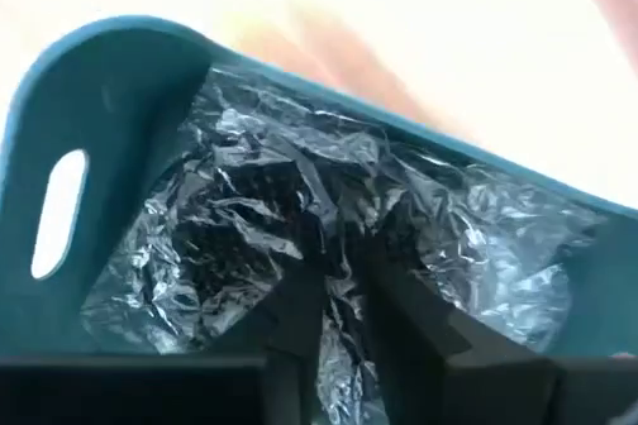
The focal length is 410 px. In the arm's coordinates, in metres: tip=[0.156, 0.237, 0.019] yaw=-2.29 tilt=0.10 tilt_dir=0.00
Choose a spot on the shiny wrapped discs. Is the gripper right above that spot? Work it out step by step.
Shiny wrapped discs: pixel (227, 224)
Spot straight below the gripper: (342, 271)
Offset right in the image ≈ -0.028 m
Offset up in the image ≈ 0.015 m
Image right, in the arm's axes = (cos(yaw), sin(yaw)) = (cos(-2.29), sin(-2.29)) = (-0.659, -0.752)
Image up, in the arm's axes = (-sin(yaw), cos(yaw)) = (0.752, -0.659)
Move = offset right · image right + offset up · image up = -0.028 · (-0.659, -0.752) + 0.015 · (0.752, -0.659) = (0.030, 0.011) m
Goal = tip + move = (0.156, 0.237) + (0.030, 0.011) = (0.186, 0.248) m
Distance to move = √(0.030² + 0.011²) = 0.032 m
Lined up (within 0.02 m)? 0.032 ≥ 0.02, so no
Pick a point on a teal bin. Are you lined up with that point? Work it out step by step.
Teal bin: pixel (65, 110)
Spot straight below the gripper: (342, 271)
Offset right in the image ≈ -0.057 m
Offset up in the image ≈ 0.043 m
Image right, in the arm's axes = (cos(yaw), sin(yaw)) = (cos(-2.29), sin(-2.29)) = (-0.659, -0.752)
Image up, in the arm's axes = (-sin(yaw), cos(yaw)) = (0.752, -0.659)
Move = offset right · image right + offset up · image up = -0.057 · (-0.659, -0.752) + 0.043 · (0.752, -0.659) = (0.070, 0.015) m
Goal = tip + move = (0.156, 0.237) + (0.070, 0.015) = (0.226, 0.252) m
Distance to move = √(0.070² + 0.015²) = 0.072 m
Lined up (within 0.02 m)? 0.072 ≥ 0.02, so no
